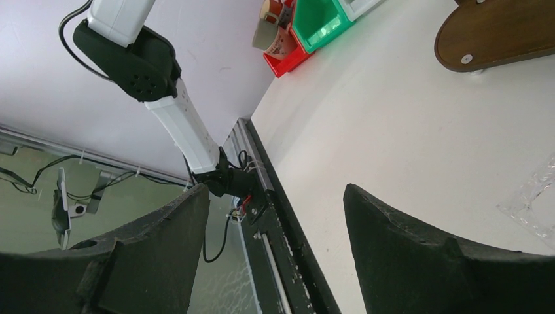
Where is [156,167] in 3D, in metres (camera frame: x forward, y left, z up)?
(0.945, 0.413, -0.036)

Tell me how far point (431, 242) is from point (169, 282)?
81 millimetres

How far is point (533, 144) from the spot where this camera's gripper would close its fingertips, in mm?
263

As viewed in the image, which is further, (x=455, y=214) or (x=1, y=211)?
(x=1, y=211)

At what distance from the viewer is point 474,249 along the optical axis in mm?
66

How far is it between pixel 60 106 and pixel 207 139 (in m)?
0.518

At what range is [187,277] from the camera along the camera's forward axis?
111mm

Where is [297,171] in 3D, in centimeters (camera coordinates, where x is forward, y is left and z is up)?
(56.2, -3.5, -2.8)

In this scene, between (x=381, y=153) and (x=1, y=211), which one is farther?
(x=1, y=211)

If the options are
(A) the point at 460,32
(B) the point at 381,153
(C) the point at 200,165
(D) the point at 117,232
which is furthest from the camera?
(C) the point at 200,165

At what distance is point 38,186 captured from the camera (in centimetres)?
83.3

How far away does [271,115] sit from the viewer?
73.8cm

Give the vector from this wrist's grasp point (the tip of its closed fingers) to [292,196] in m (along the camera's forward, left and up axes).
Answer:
(0.399, -0.025, -0.059)

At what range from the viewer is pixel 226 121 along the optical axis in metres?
0.917

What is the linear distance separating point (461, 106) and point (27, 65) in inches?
36.68

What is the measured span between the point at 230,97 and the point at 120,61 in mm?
507

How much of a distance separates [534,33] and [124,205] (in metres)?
1.091

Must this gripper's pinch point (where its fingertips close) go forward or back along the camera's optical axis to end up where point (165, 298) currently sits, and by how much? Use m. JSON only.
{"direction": "back", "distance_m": 0.060}

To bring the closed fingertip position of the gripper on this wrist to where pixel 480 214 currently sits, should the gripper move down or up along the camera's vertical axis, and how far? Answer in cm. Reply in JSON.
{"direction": "down", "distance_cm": 3.9}

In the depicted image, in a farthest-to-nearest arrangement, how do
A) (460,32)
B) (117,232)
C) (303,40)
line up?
(303,40) > (460,32) > (117,232)

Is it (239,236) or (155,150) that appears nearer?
(239,236)

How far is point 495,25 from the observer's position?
11.74 inches

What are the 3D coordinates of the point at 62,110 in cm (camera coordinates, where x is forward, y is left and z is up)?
(77.1, 60.0, 12.8)

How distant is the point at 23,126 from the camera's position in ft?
2.525

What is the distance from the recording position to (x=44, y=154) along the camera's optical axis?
0.812 metres

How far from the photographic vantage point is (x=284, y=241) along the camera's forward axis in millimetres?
515

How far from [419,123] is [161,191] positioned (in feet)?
2.941
